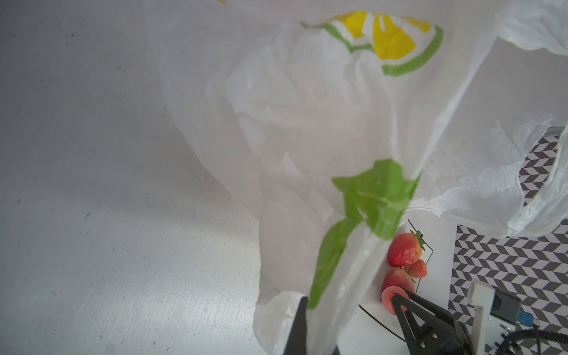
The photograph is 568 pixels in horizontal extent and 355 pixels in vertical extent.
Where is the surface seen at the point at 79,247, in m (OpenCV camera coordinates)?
(-0.187, 0.047, 0.170)

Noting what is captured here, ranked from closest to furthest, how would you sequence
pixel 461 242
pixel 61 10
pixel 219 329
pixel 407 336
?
pixel 61 10 → pixel 219 329 → pixel 407 336 → pixel 461 242

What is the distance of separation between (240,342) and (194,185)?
0.19 meters

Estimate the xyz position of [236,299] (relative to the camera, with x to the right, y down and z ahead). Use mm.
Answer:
(-76, 130, 247)

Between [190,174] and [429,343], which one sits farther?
[429,343]

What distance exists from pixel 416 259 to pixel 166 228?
17.31 inches

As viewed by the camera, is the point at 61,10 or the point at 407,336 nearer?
the point at 61,10

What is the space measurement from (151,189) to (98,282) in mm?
86

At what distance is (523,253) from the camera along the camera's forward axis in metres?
0.58

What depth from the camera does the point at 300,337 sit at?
0.221ft

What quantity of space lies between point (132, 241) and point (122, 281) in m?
0.04

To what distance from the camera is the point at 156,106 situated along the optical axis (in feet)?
0.67

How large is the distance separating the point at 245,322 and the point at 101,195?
20.3 cm

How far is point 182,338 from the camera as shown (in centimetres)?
21.2

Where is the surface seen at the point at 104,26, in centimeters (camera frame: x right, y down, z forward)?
(-17.8, -14.0, 18.3)

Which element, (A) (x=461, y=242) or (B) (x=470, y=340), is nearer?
(B) (x=470, y=340)

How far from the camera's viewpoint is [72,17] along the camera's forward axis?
0.17 metres

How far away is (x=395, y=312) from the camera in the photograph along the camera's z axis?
314 millimetres

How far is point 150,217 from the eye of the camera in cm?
19.8

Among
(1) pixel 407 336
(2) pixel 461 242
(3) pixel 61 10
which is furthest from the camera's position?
(2) pixel 461 242

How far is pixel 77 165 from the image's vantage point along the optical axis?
0.559ft

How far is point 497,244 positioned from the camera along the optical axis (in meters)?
0.63

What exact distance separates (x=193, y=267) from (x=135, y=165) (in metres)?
0.11
